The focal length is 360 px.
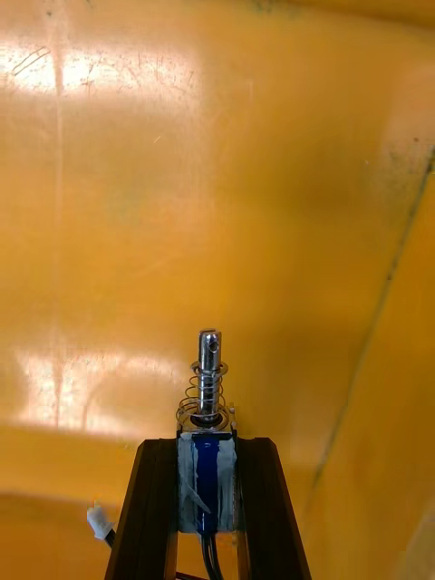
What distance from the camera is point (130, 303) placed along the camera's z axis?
0.17 metres

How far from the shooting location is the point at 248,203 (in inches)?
6.02

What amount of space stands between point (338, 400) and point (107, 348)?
0.403 ft

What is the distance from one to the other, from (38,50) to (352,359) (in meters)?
0.19

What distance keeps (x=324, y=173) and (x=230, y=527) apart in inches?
5.10

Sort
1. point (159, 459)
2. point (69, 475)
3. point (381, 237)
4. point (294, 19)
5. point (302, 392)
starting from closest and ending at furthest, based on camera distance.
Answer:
point (159, 459), point (294, 19), point (381, 237), point (302, 392), point (69, 475)

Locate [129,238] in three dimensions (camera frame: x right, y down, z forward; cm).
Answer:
(-3.6, -1.9, 16.0)

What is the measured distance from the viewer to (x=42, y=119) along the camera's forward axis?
5.67 inches

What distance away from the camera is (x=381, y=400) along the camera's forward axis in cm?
16.1

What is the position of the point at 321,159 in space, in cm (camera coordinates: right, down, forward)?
(4.6, -5.0, 14.6)

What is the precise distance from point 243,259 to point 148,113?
0.238 feet

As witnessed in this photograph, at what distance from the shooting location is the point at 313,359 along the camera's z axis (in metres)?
0.18

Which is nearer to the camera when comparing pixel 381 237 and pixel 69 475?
pixel 381 237

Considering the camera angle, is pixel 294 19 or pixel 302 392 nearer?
pixel 294 19

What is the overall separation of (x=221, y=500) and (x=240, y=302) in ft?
0.30

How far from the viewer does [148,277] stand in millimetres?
166

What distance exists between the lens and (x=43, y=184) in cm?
15.3

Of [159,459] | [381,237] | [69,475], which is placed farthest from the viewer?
[69,475]

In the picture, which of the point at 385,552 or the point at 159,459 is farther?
the point at 385,552

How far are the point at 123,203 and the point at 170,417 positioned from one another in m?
0.12

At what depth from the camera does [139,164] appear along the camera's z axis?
14.9cm

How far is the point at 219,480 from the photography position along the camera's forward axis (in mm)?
90

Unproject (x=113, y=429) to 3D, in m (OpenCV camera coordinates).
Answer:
(-0.053, 0.083, 0.198)
